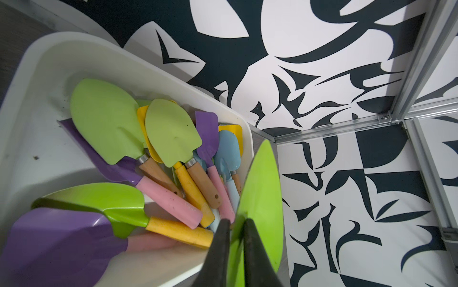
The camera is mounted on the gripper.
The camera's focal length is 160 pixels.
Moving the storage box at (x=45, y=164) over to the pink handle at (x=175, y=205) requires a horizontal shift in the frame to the right.
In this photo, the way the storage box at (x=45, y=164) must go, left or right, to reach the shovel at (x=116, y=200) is right.
